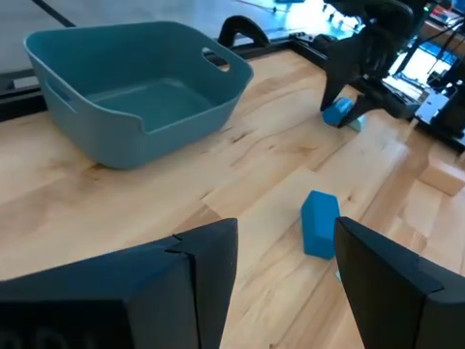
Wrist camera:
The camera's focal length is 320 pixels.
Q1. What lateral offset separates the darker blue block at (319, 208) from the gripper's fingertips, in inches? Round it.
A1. 2 in right.

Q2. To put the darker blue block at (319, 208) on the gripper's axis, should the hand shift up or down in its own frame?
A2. Down.

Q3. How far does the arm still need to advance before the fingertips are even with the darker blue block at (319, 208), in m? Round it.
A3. About 0.19 m.

